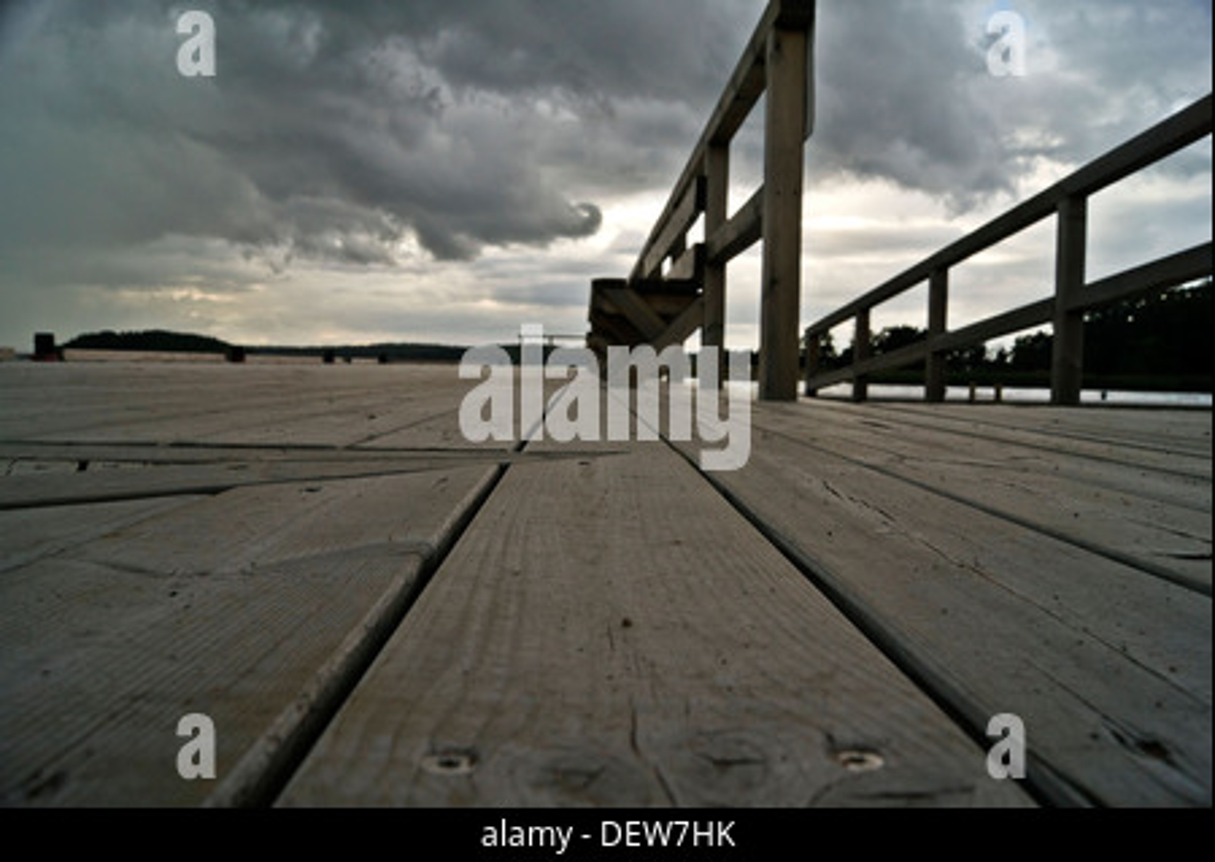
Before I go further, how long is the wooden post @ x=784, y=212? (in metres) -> 0.980 metres
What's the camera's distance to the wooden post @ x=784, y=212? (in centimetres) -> 267.7 centimetres
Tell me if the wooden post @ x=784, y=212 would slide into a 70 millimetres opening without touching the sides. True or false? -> false
